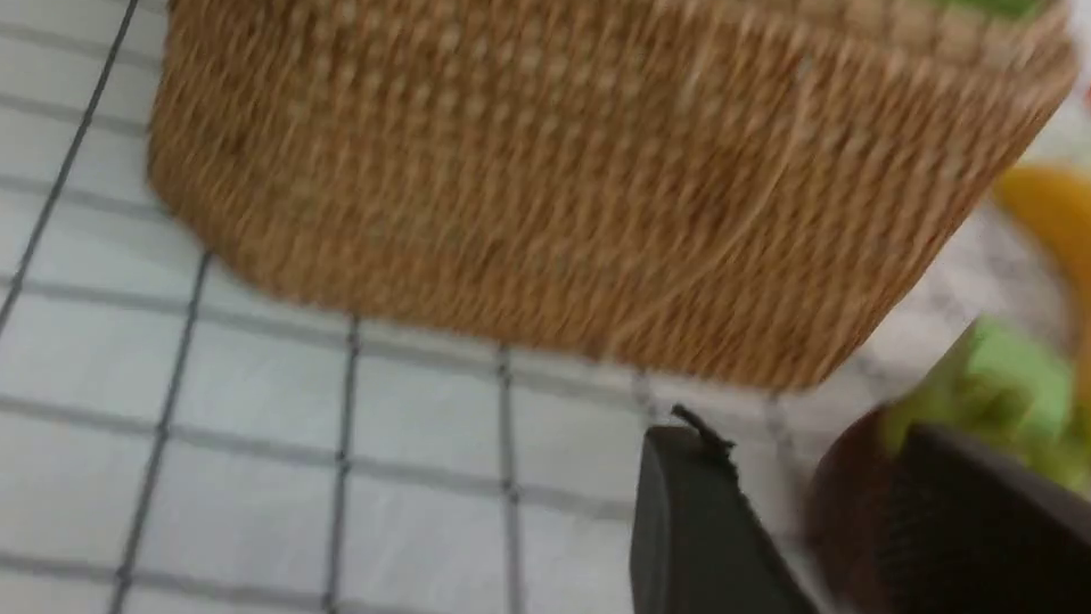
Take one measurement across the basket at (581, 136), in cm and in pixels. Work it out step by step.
Actual size ~ 24.4 cm
Opposite edges: (169, 16), (1034, 137)
Size in the image = sqrt((1034 - 169)**2 + (137 - 16)**2) = 873 px
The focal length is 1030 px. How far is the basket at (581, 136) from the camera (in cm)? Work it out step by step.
Depth = focal length * actual size / size in the image = 1030 * 24.4 / 873 = 28.8 cm
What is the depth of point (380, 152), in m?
0.279
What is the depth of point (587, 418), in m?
0.304
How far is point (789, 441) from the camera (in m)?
0.321
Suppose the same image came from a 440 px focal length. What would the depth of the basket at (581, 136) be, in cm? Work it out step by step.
Depth = focal length * actual size / size in the image = 440 * 24.4 / 873 = 12.3 cm
